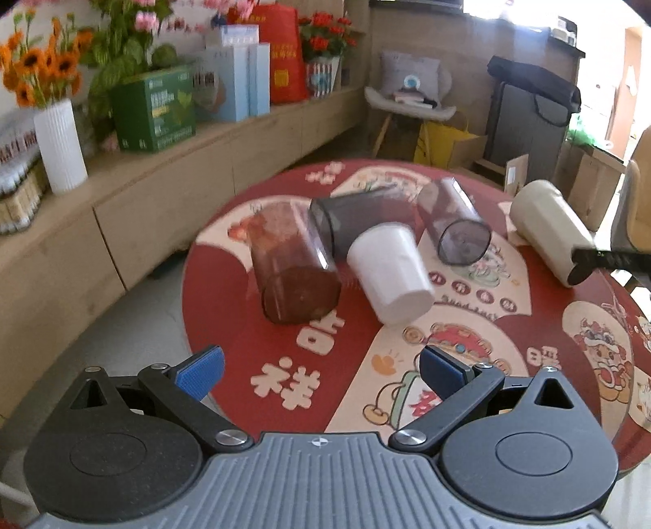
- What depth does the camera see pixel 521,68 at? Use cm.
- 105.8 centimeters
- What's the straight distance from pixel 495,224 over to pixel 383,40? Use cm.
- 178.5 centimeters
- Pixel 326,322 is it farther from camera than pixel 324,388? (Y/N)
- Y
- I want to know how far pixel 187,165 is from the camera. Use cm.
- 65.3 centimeters
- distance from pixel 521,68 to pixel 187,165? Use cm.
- 165.6 centimeters
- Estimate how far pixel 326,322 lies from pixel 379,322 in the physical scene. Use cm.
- 4.5 centimeters
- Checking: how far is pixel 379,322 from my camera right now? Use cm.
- 25.5 centimeters
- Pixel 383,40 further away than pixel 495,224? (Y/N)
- Y
